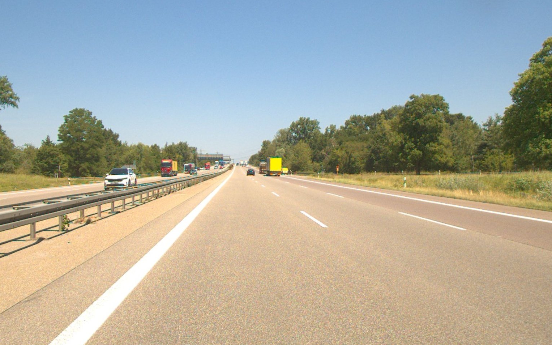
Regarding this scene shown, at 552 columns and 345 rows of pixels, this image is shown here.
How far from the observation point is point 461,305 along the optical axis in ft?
22.1

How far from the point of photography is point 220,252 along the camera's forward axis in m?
10.6

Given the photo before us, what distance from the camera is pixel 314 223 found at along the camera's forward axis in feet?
55.3

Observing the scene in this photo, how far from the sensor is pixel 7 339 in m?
5.13

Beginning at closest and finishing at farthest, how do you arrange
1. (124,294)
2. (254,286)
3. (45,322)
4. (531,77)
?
(45,322) < (124,294) < (254,286) < (531,77)

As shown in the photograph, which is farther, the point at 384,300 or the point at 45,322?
the point at 384,300

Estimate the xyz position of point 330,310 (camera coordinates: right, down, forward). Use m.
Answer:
(0.58, 1.41, 6.32)

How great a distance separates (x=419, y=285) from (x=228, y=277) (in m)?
2.61

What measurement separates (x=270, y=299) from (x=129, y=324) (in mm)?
1809

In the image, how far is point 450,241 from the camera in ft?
42.4

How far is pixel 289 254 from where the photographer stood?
10.5 m

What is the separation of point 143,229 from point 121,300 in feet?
24.7

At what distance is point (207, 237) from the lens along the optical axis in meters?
12.8

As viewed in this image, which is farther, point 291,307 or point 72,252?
point 72,252

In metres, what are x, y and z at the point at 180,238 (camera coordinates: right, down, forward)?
(-2.11, 1.39, 12.84)

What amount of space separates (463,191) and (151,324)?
3600 cm

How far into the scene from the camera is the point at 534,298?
723 cm

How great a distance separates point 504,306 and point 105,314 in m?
4.49

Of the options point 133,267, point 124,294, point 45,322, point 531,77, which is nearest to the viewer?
point 45,322

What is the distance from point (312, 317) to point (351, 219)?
1224 centimetres

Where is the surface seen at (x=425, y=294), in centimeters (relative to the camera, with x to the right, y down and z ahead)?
(184, 144, 732)

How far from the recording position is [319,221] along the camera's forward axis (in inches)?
686

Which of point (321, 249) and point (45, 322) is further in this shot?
point (321, 249)
